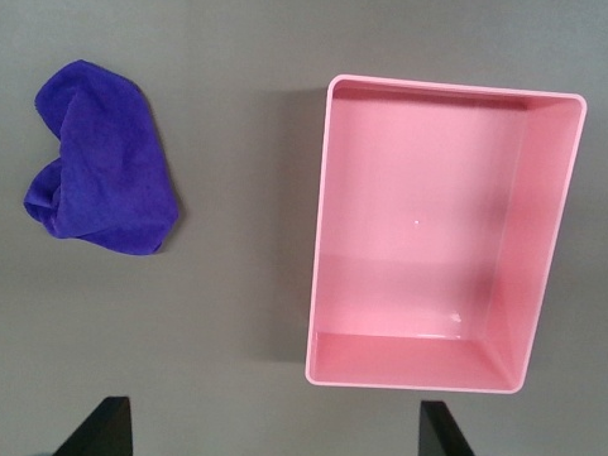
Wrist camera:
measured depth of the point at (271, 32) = 0.517 m
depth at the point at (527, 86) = 0.533 m
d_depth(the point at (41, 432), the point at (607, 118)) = 0.117 m
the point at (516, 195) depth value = 0.558 m
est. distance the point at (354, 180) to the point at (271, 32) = 0.183 m
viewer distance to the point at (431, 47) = 0.521 m
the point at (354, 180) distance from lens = 0.560 m
